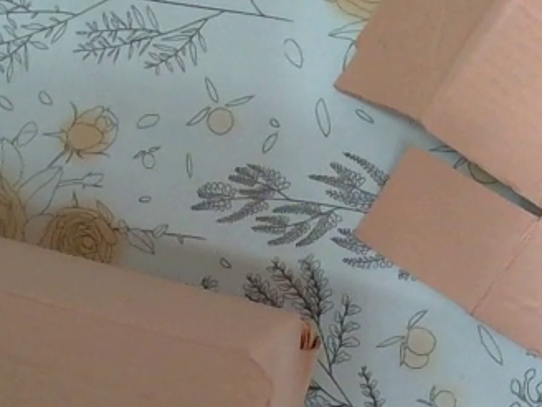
Prompt: From the surface at (x=111, y=27), how far is the surface at (x=218, y=86)? Use a full sentence.
Response: A string stretched from the surface at (x=111, y=27) to the surface at (x=218, y=86) would measure 0.046 m.

Prompt: Tell me the distance from the camera to the surface at (x=336, y=197). Use a full sentence.
Response: The z-distance from the camera to the surface at (x=336, y=197) is 0.217 m.

Prompt: Please tell me the depth of the surface at (x=329, y=248) as seen from the camera. Use a full sentence.
Response: The camera is separated from the surface at (x=329, y=248) by 0.215 m.

Prompt: Depth estimate for the surface at (x=518, y=55), please. Use a full sentence.
Response: Seen from the camera, the surface at (x=518, y=55) lies at a depth of 0.193 m.

Prompt: What is the distance between the surface at (x=526, y=81) and the surface at (x=336, y=197), measured point to point? Use a full sentence.
Response: The surface at (x=526, y=81) and the surface at (x=336, y=197) sit about 0.067 m from each other.

Prompt: is the surface at (x=526, y=81) nearer to camera compared to the surface at (x=111, y=27)
Response: Yes

Prompt: How far off is the surface at (x=218, y=86) from whoever took this picture? Use a full sentence.
Response: The range from the camera to the surface at (x=218, y=86) is 0.227 m.

